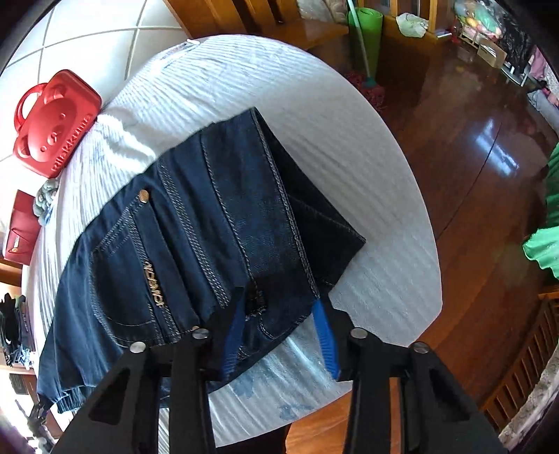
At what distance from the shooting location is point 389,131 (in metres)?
0.16

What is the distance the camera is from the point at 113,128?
312mm

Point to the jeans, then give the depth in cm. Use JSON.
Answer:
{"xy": [217, 224], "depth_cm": 13.3}

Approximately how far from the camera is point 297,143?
18.0cm

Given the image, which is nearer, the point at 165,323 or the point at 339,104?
the point at 165,323

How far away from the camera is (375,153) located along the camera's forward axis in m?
0.16

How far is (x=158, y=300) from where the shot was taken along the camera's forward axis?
0.459 feet

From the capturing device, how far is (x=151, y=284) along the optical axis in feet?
0.46

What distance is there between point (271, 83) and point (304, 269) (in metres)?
0.22

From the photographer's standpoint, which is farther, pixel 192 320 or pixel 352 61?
pixel 352 61

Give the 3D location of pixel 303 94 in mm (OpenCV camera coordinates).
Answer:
(27, -153, 194)

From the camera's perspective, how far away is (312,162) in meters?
0.17

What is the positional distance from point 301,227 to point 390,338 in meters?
0.10

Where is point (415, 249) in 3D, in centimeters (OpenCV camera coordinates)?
(10.2, 0.9, 13.6)

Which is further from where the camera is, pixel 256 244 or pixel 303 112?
pixel 303 112

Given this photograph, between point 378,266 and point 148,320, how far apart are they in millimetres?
183

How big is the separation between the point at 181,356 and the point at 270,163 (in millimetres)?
122

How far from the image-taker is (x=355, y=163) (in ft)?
0.53
